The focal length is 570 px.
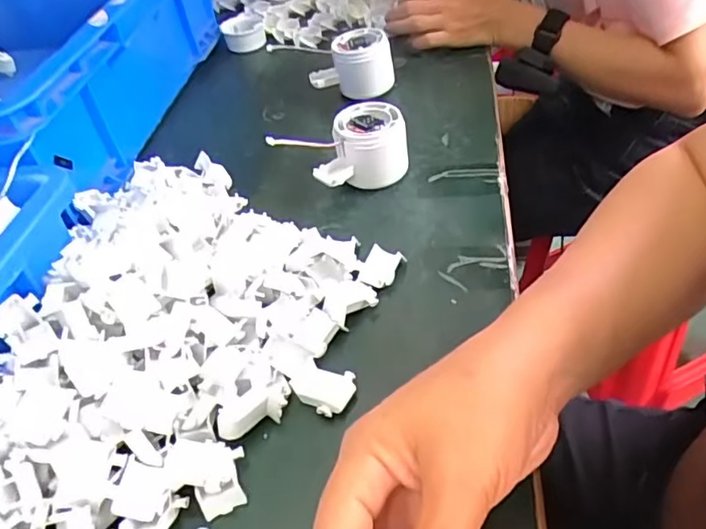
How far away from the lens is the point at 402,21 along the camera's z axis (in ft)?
2.14

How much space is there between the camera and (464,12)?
62.3 cm

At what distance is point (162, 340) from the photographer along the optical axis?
1.081ft

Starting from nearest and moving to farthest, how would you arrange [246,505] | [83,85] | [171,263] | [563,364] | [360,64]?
[563,364] → [246,505] → [171,263] → [83,85] → [360,64]

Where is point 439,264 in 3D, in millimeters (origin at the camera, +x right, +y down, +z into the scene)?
(62, 0, 406)

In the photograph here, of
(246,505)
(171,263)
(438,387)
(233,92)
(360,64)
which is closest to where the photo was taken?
(438,387)

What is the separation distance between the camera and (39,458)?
294 millimetres

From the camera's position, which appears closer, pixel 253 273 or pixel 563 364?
pixel 563 364

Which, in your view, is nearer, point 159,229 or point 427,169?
point 159,229

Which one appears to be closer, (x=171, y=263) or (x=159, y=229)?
(x=171, y=263)

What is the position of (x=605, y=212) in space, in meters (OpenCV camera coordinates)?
(0.150, -0.031, 0.332)

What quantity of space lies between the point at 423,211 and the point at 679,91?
31.8 cm

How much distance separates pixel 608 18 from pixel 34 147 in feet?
1.83

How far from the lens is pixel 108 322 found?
0.33 m

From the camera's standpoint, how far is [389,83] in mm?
613

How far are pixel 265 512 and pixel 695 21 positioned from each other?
562 mm

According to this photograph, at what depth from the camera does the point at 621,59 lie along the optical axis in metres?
0.58

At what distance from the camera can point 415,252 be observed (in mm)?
415

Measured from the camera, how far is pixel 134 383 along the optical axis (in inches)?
12.58

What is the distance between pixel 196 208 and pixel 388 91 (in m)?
0.26

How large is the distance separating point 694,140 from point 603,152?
0.43 meters

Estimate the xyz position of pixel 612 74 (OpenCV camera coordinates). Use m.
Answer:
(0.268, -0.197, 0.578)

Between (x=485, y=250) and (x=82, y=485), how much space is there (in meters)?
0.28
